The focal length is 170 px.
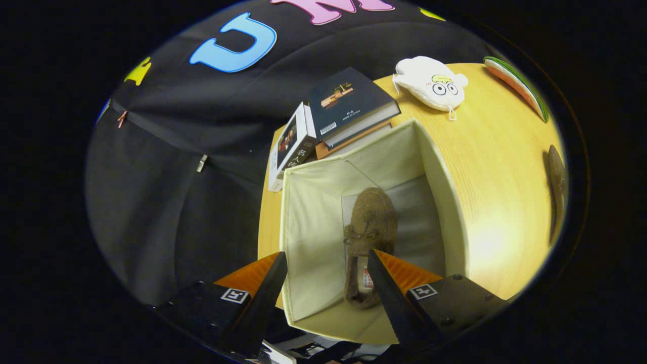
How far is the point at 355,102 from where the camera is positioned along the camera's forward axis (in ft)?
0.956

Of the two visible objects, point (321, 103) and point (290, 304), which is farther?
point (321, 103)

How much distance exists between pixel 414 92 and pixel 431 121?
0.088m

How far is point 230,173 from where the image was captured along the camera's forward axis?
0.924m

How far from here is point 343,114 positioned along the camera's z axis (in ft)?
0.975

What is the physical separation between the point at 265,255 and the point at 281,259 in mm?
468

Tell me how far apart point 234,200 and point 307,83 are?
0.834 m

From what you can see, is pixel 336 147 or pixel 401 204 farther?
pixel 336 147

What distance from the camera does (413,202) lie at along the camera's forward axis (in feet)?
0.884

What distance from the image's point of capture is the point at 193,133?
630mm

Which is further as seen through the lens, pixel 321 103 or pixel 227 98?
pixel 227 98

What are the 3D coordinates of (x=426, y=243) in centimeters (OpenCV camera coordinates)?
(17.0, 10.8, 23.3)

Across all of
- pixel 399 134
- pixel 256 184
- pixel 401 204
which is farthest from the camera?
pixel 256 184

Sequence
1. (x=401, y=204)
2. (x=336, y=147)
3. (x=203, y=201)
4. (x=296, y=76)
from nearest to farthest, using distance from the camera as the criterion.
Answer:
(x=401, y=204), (x=336, y=147), (x=296, y=76), (x=203, y=201)

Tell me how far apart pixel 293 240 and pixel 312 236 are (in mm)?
43

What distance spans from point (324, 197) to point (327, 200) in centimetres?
1.1

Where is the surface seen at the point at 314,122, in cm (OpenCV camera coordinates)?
(-3.1, -17.4, 35.0)

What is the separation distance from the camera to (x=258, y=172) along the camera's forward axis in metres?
1.053

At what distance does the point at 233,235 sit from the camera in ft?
2.684

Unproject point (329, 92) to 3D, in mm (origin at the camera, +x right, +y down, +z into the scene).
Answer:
(5, -285, 363)

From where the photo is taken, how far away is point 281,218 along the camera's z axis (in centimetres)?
20.8

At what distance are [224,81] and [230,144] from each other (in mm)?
442

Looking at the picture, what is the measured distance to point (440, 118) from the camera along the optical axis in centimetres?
28.9
